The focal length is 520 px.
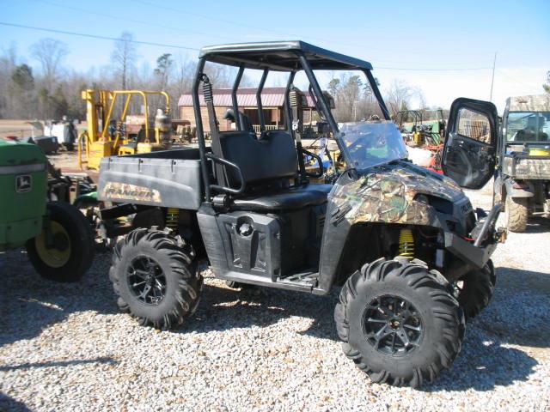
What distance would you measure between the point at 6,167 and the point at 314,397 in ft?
12.2

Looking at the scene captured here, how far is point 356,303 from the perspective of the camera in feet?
12.6

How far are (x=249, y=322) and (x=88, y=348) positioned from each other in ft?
4.80

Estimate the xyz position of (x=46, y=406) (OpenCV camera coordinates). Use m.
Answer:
(-1.53, 1.35, 3.48)

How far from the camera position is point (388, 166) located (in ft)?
14.2

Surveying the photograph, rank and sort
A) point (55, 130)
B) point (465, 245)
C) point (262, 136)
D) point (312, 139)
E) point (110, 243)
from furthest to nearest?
1. point (55, 130)
2. point (312, 139)
3. point (110, 243)
4. point (262, 136)
5. point (465, 245)

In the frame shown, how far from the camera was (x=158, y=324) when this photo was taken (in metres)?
4.72

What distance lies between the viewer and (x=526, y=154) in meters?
9.30

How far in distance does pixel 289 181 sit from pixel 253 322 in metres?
1.52

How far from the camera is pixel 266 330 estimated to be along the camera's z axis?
4766mm

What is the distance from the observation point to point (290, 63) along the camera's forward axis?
17.5 ft

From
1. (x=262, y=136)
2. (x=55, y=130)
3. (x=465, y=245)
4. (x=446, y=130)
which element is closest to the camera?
(x=465, y=245)

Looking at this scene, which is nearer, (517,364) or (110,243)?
(517,364)

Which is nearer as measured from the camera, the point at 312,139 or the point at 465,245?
the point at 465,245

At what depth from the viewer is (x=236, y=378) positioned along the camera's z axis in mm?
3900

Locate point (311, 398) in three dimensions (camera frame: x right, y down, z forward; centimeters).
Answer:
(26, 135, 362)

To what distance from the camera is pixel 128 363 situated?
4.11 m

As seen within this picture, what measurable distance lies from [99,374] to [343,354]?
6.34 feet

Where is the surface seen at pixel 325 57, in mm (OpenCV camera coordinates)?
(435, -1291, 4488)

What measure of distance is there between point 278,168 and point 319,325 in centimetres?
160

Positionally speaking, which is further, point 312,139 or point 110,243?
point 312,139

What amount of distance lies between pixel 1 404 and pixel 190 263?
181 cm

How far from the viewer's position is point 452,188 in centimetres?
422
